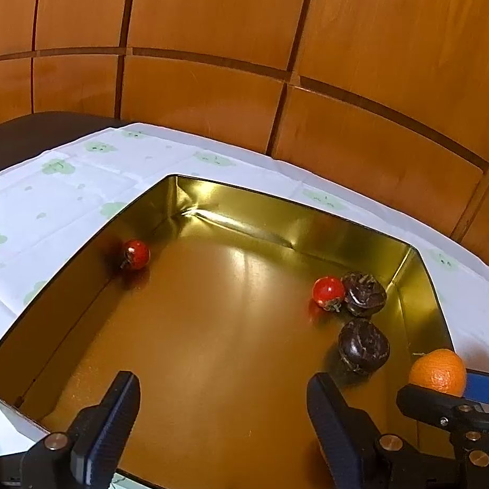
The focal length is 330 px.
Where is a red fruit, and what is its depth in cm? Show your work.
Pixel: (328, 290)
Opposite edges: (328, 276), (328, 310)
Apparent size = 310 - 276 = 34 px
Physical size ≈ 2.9 cm
Depth = focal length * physical size / apparent size = 330 * 2.9 / 34 = 28.1 cm
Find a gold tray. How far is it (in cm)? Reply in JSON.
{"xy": [220, 333], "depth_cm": 24.1}
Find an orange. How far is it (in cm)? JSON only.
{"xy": [440, 371], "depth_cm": 14.8}
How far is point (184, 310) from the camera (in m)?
0.252
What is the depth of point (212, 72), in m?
0.511
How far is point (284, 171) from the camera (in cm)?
49.8
